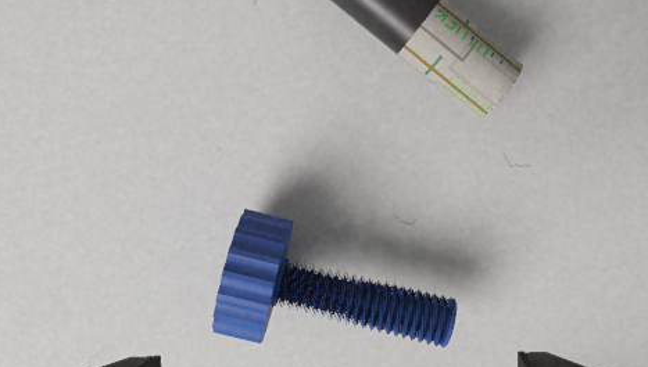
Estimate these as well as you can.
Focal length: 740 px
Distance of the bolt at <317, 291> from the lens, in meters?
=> 0.217 meters
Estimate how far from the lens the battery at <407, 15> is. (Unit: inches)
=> 8.2 inches
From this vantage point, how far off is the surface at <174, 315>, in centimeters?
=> 24.7 centimeters
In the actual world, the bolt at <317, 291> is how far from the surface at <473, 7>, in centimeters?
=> 9.9 centimeters
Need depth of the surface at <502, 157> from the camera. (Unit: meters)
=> 0.234 meters
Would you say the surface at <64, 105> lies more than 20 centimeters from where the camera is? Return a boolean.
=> true
